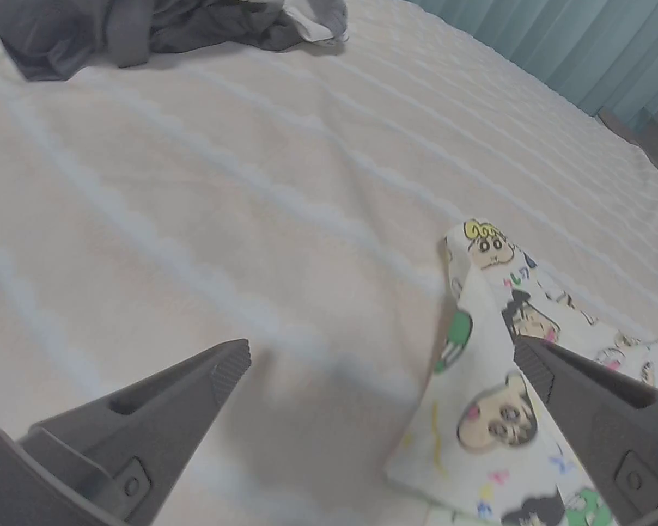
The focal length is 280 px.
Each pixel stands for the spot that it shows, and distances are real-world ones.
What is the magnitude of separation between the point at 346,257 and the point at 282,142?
0.364 ft

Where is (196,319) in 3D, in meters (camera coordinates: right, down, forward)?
(-0.069, 0.031, 0.146)

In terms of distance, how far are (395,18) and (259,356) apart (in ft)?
2.476

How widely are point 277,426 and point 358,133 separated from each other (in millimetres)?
236

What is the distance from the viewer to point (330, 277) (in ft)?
0.558

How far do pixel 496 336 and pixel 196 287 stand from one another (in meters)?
0.160

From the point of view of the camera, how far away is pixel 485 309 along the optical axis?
0.442ft

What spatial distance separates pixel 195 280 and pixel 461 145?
298mm

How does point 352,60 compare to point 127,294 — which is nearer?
point 127,294

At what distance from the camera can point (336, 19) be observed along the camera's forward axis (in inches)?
10.90

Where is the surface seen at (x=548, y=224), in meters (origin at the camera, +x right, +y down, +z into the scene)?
(0.243, -0.034, 0.255)

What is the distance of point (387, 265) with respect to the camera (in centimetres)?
18.4

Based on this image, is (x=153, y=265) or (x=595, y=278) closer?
(x=153, y=265)

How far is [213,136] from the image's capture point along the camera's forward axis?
202mm

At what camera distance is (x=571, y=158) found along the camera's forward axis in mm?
382

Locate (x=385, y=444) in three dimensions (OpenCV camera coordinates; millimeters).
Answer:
(25, 94, 134)

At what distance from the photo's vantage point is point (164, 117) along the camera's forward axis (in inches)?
7.85

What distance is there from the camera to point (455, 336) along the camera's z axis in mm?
141

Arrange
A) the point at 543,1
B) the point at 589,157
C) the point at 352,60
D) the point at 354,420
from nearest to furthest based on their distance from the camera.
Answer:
the point at 354,420
the point at 352,60
the point at 589,157
the point at 543,1

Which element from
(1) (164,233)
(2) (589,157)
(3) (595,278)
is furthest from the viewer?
(2) (589,157)

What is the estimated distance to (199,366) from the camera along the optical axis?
3.27 inches

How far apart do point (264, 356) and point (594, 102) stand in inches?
66.51
